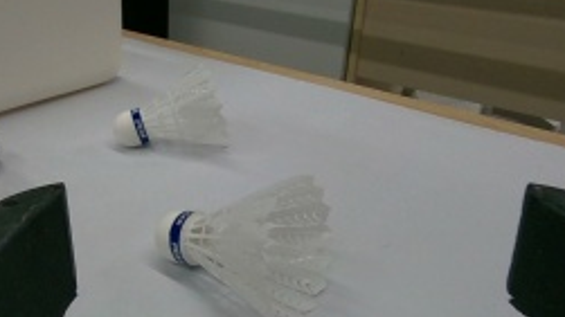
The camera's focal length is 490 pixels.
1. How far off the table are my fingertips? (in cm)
9.4 cm
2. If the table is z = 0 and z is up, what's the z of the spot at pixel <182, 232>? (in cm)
2.3 cm
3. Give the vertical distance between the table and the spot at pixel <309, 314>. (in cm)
0.0 cm
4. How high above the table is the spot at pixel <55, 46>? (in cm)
5.0 cm
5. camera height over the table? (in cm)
15.1 cm
